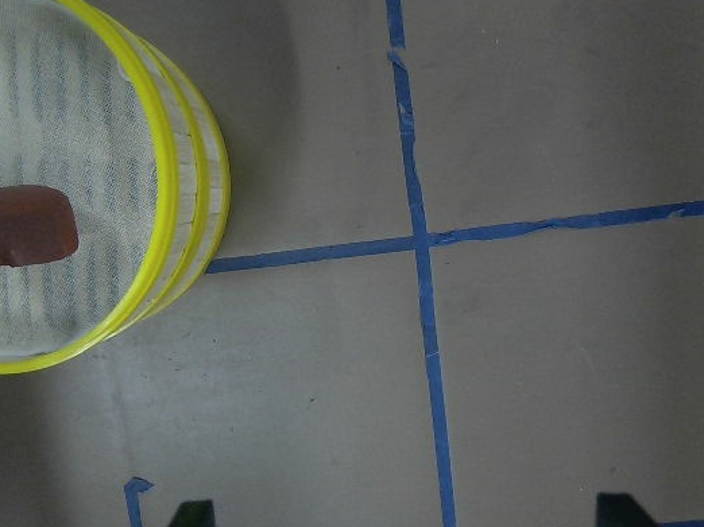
**Question:** Which is more close to camera, point column 77, row 209 or point column 68, row 391?
Options: point column 77, row 209 | point column 68, row 391
**Answer:** point column 77, row 209

**Question:** Which is closer to the camera if you compare point column 182, row 189 and point column 569, row 237?
Options: point column 182, row 189 | point column 569, row 237
**Answer:** point column 182, row 189

**Question:** Q: distance between point column 118, row 30 and point column 68, row 391?
Options: 584 millimeters | 138 millimeters | 284 millimeters | 67 millimeters
**Answer:** 284 millimeters

**Question:** Does point column 118, row 30 fall at a range of less than 240 millimeters from the camera?
Options: No | Yes
**Answer:** No

**Question:** Need the closer of point column 283, row 24 and point column 77, row 124 to the camera.
Options: point column 77, row 124 | point column 283, row 24
**Answer:** point column 77, row 124

**Question:** Point column 77, row 124 to point column 77, row 209, how far?
Options: 15 millimeters | 27 millimeters | 49 millimeters | 88 millimeters
**Answer:** 49 millimeters

